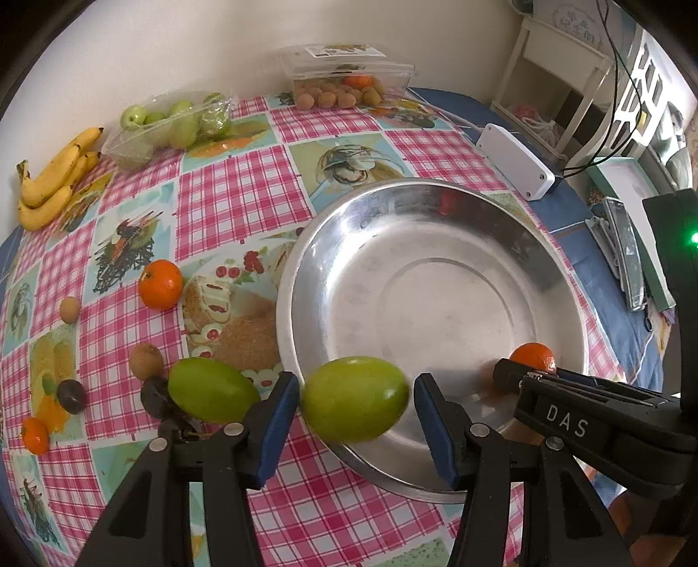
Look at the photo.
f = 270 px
measured distance the green fruit at (x=356, y=400) to the surface at (x=338, y=170): 9.1 inches
the green fruit at (x=356, y=400) depth (from camera): 3.8 inches
the surface at (x=452, y=105) z-depth: 15.0 inches
depth at the surface at (x=338, y=170): 9.7 inches
depth at the surface at (x=359, y=310): 7.3 inches
sensor-to-surface at (x=376, y=347) distance: 7.0 inches
distance camera to the surface at (x=221, y=223): 8.2 inches
the surface at (x=452, y=105) / the surface at (x=376, y=347) distance: 19.3 inches
